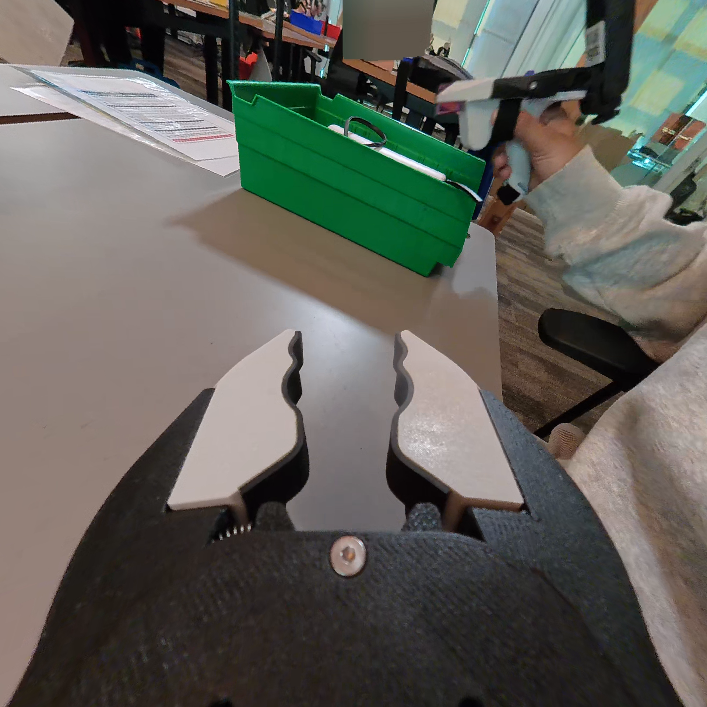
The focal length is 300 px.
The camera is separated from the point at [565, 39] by 433 centimeters.
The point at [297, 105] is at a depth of 42 centimeters.
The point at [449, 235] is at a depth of 32 centimeters.
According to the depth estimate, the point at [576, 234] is 34 centimeters from the camera.
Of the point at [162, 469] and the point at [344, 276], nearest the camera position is the point at [162, 469].
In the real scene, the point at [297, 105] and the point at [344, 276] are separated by 29 centimeters, point to point.
